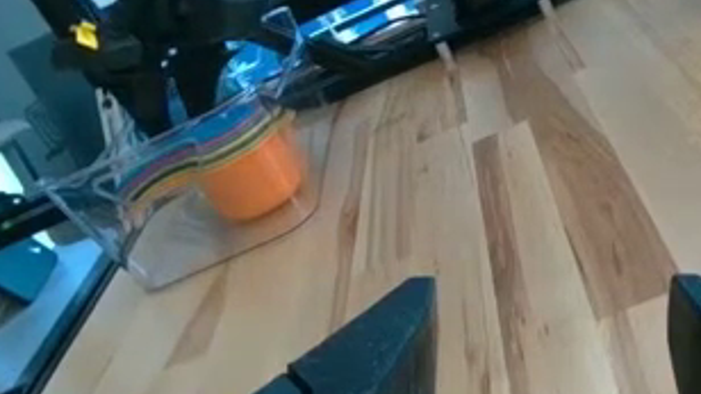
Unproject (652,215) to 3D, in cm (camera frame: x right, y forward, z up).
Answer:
(15.5, 36.0, -1.0)

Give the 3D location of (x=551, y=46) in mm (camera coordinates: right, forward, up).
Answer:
(174, 617, 130)

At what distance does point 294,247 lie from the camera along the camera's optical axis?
1.756ft

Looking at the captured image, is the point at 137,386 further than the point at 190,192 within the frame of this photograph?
No

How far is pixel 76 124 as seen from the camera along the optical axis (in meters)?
2.143

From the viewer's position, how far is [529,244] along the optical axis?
395 millimetres

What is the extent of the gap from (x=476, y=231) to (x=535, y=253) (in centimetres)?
5.5

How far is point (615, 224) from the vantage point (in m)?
0.369

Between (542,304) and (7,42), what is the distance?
6.724 feet

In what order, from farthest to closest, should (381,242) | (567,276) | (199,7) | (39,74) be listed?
(39,74)
(199,7)
(381,242)
(567,276)

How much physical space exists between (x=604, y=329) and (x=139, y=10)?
42.5 cm

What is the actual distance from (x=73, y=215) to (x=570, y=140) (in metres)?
0.340

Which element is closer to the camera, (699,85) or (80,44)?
(699,85)

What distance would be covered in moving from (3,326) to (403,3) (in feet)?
8.660

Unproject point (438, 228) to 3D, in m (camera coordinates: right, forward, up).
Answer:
(0.056, 0.458, -0.020)

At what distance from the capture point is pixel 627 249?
0.348 metres

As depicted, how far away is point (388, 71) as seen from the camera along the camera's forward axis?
2.481 feet

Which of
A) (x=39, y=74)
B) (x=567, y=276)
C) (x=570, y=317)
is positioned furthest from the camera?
(x=39, y=74)

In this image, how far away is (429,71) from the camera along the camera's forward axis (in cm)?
71.2

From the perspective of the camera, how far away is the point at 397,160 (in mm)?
575

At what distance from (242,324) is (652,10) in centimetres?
40.5

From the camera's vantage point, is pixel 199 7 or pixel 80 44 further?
pixel 199 7

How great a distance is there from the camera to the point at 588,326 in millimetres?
319
